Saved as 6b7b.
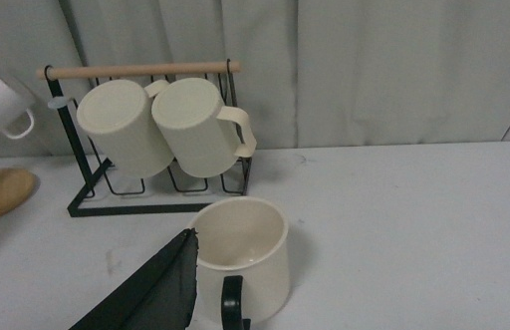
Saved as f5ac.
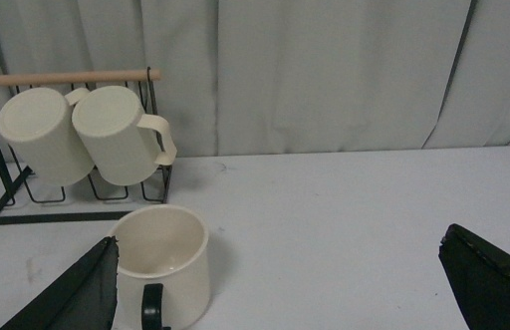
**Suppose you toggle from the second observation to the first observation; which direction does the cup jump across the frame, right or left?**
right

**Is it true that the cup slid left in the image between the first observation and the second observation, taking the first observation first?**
yes

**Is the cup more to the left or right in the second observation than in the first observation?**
left

